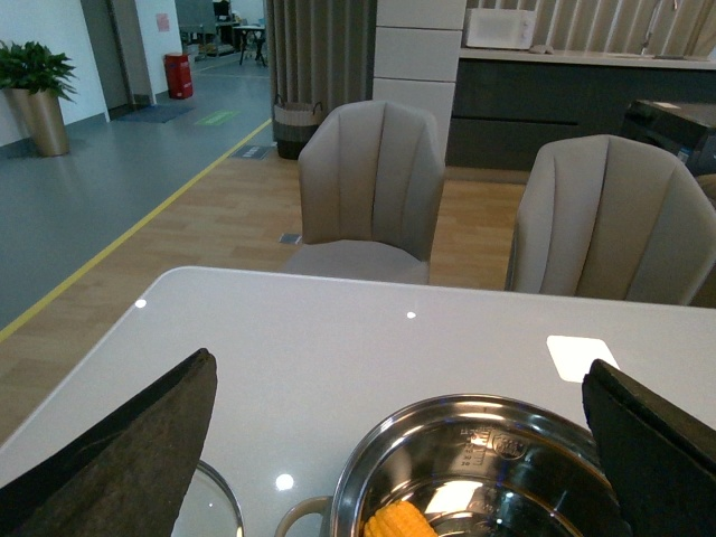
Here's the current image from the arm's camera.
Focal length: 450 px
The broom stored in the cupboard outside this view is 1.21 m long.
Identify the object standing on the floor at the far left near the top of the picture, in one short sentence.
It is a leafy green plant in a tall gold-coloured planter.

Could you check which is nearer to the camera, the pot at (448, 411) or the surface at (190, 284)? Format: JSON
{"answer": "pot at (448, 411)"}

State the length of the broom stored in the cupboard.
1.21 m

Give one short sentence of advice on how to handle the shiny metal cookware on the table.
Hold it by its handles and keep it level so nothing inside falls out.

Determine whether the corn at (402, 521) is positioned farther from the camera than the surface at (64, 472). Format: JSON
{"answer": true}

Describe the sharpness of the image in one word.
Soft

